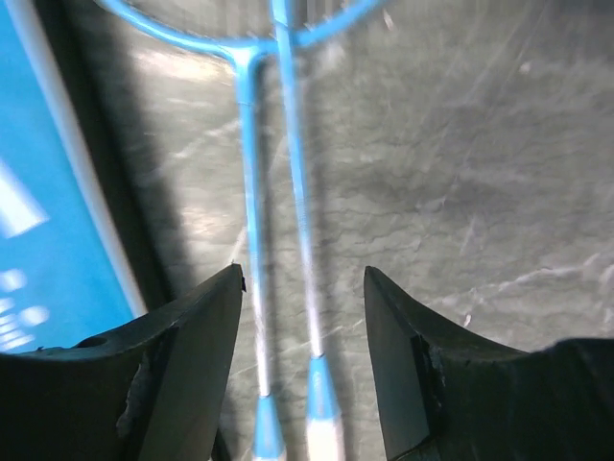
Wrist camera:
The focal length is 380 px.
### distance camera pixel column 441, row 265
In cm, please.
approximately 23.4 centimeters

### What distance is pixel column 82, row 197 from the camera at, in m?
approximately 0.186 meters

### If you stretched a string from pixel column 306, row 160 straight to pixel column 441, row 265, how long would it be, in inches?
approximately 4.2 inches

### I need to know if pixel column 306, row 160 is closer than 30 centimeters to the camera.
yes

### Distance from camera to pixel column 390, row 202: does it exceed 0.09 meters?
yes

